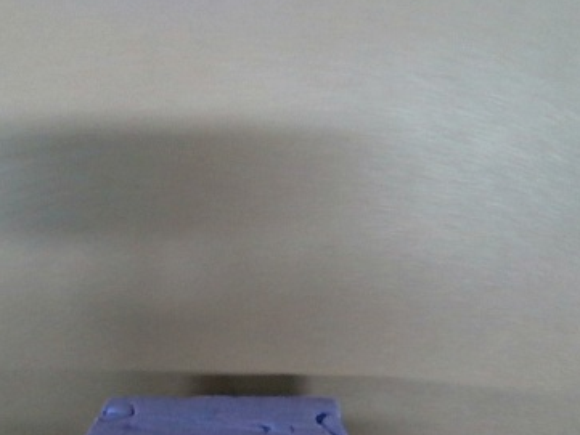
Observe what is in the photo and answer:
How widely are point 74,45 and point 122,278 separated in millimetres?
67

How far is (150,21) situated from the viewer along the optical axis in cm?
17.6

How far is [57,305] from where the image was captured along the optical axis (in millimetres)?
182

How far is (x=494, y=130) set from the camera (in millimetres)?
177

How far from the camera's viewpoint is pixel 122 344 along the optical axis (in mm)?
183

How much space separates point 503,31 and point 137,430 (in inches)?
5.52

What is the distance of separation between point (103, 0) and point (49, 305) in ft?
0.29

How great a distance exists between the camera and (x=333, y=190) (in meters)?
0.18

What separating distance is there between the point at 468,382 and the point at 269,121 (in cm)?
9.6

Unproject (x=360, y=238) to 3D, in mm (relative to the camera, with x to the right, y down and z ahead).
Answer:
(20, 6, 180)

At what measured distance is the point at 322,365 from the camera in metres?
0.18

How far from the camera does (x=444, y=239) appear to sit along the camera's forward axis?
17.9cm

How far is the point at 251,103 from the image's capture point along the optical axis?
0.18 m

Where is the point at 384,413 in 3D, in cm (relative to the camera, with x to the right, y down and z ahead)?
(2.9, 5.9, 18.3)

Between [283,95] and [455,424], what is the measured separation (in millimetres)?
109

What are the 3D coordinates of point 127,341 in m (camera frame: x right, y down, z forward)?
(-0.049, 0.037, 0.183)

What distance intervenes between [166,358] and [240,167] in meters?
0.06

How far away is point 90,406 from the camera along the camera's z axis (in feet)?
0.60
